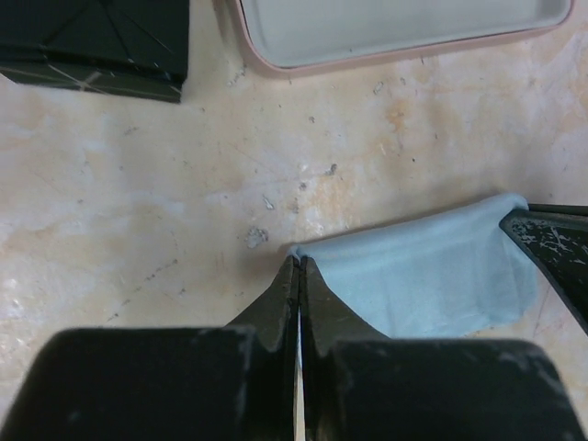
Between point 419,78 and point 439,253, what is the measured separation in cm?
8.3

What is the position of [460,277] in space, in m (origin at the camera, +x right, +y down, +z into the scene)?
(0.081, 0.028, 0.178)

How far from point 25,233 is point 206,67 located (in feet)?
0.287

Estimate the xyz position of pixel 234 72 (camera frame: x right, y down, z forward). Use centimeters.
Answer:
(-2.5, -5.8, 14.0)

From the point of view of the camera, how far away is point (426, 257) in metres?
0.172

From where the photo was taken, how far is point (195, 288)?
0.142 metres

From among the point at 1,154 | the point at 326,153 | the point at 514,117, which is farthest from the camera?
the point at 514,117

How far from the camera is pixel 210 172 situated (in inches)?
5.51

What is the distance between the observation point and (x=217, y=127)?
0.139 metres

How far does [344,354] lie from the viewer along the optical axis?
0.108 feet

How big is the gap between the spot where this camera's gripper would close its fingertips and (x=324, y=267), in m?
0.012

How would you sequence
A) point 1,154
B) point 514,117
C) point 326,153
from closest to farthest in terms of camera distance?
point 1,154 → point 326,153 → point 514,117

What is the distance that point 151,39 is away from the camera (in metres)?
0.097

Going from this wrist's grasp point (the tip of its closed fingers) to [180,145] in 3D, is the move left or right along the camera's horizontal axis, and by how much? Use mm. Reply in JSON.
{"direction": "left", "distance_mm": 46}

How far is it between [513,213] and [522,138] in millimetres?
43

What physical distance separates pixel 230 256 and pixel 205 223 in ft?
0.054

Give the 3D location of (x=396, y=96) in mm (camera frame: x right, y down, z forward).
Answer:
(44, -57, 161)

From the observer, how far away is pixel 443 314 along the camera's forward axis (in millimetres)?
177

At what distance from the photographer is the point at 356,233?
0.161 metres

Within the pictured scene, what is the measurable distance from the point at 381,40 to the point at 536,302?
0.162 meters

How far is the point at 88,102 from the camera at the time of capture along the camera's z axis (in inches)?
4.93

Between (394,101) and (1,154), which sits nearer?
(1,154)

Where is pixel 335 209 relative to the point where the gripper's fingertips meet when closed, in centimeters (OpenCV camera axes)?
(1.5, -2.4, 0.8)

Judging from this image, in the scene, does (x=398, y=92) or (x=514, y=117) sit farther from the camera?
(x=514, y=117)

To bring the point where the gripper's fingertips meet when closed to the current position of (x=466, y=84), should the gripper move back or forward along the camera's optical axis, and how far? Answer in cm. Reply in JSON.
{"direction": "forward", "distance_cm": 2.3}

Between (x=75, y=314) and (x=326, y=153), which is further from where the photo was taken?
(x=326, y=153)
